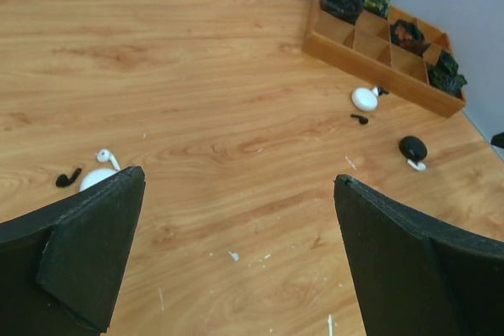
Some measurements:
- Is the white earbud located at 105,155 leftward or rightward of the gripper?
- Hmm, left.
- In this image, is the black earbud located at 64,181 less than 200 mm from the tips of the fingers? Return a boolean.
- False
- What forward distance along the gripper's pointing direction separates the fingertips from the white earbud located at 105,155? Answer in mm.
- The white earbud located at 105,155: 151 mm.
